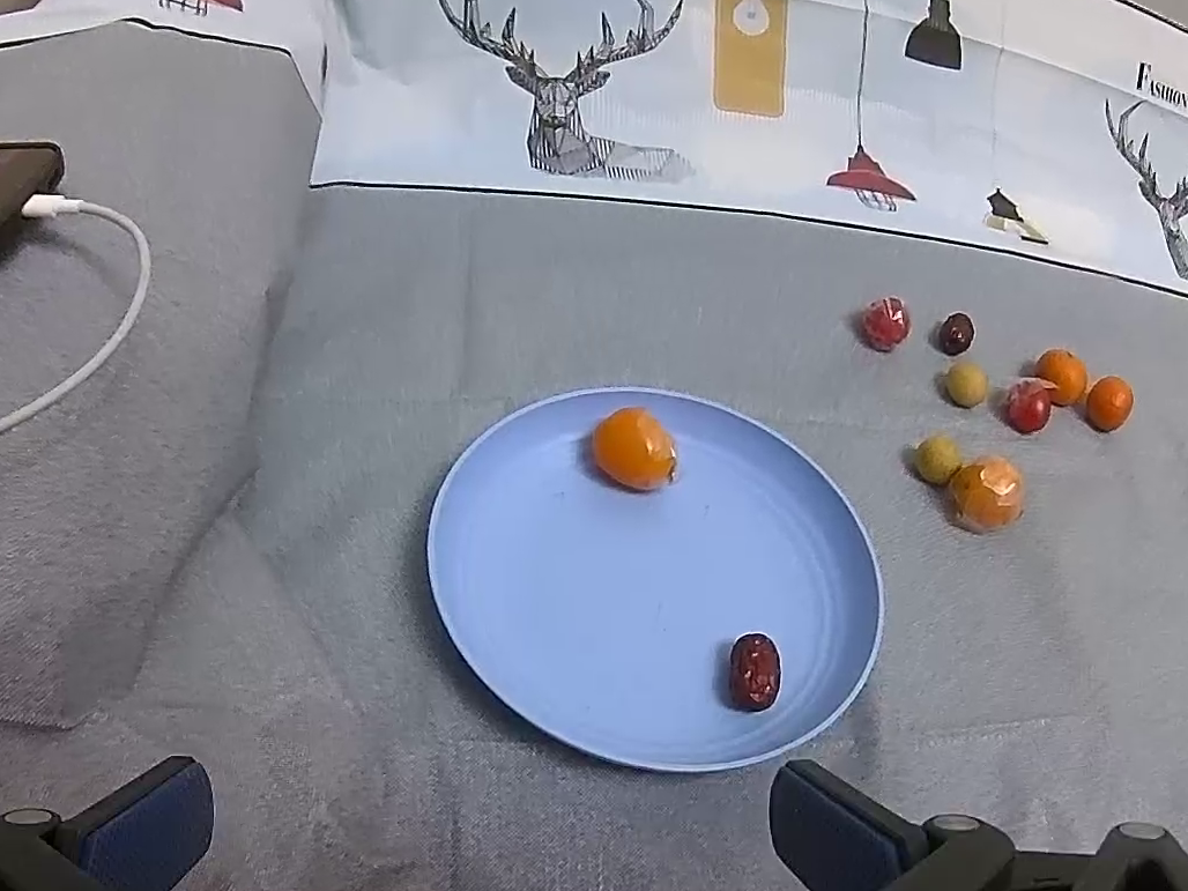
1. If a strip of tape covers one side edge of the picture far enough to hide the speckled yellow fruit at pixel (936, 461) but not the dark red date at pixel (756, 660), which edge is it on: right or left?
right
2. To push the dark red date toward the speckled yellow fruit at pixel (936, 461), which side of the dark red date does my hand go on, right or left, from the camera's view?
left
3. Would a computed width ratio of the blue plate at pixel (595, 602) over the orange fruit at pixel (635, 451) above one be a mistake?
no
4. Claim one says the blue plate at pixel (595, 602) is the smaller object; claim two says the orange fruit at pixel (635, 451) is the smaller object. Which is right, claim two or claim one?
claim two
